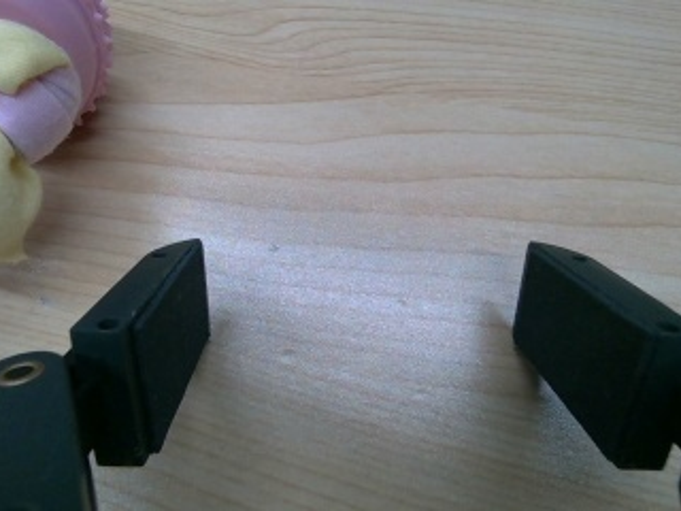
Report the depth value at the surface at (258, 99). Close to 0.136 m.
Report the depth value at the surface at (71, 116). Close to 0.096 m.
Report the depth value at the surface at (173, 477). Close to 0.087 m.
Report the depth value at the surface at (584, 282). Close to 0.073 m.
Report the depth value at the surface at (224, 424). Close to 0.092 m.
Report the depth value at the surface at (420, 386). Close to 0.097 m.
